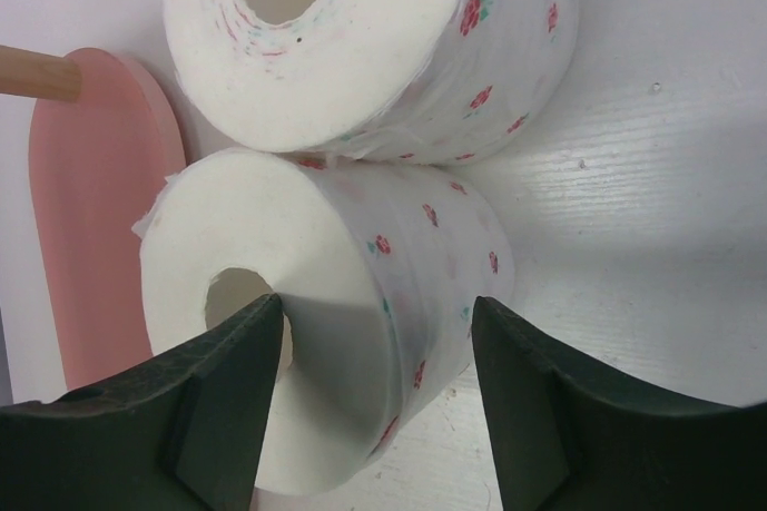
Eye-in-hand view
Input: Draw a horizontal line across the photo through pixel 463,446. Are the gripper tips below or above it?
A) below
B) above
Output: B
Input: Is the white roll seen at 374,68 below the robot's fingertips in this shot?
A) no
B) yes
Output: A
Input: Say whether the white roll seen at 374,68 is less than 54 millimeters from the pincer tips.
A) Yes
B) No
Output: B
